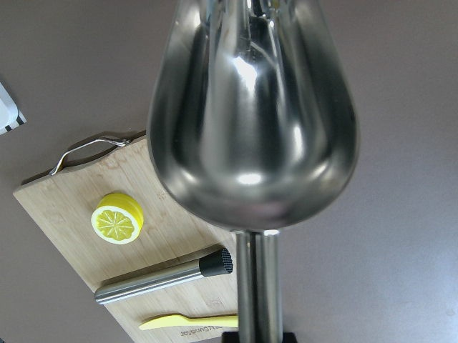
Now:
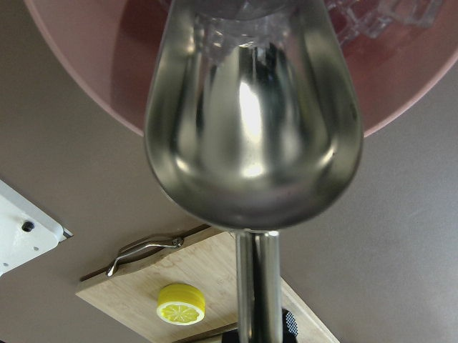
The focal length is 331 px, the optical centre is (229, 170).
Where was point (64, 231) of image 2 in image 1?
[19, 115]
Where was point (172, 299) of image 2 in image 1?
[110, 203]
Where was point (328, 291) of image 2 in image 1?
hidden
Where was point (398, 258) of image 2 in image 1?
[337, 198]
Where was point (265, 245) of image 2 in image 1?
moved
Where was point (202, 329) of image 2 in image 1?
[136, 263]
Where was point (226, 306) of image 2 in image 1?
[164, 233]
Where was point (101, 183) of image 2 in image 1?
[65, 59]
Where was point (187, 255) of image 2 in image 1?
[133, 154]
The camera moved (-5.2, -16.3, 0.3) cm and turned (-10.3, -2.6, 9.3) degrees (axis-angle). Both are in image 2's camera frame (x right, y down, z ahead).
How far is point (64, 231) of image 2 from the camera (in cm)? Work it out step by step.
In image 1: (19, 115)
Lens distortion: small
Without the rotation = (19, 115) rotated by (10.3, 2.6, -9.3) degrees = (21, 89)
Shift in y = 89 - 231 = -142 px
Pixels from centre = 89 - 170 = -81 px
Depth = (focal length * move down - pixels from centre * move ahead) / shift = (331 * (-16.3) - (-81) * 0.3) / (-142) = (-5395.3 - (-24.3)) / (-142) = -5371 / (-142) = 37.8 cm
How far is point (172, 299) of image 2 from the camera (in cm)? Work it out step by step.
In image 1: (110, 203)
Lens distortion: small
Without the rotation = (110, 203) rotated by (10.3, 2.6, -9.3) degrees = (129, 161)
Shift in y = 161 - 299 = -138 px
Pixels from centre = 161 - 170 = -9 px
Depth = (focal length * move down - pixels from centre * move ahead) / shift = (331 * (-16.3) - (-9) * 0.3) / (-138) = (-5395.3 - (-2.7)) / (-138) = -5392.6 / (-138) = 39.1 cm
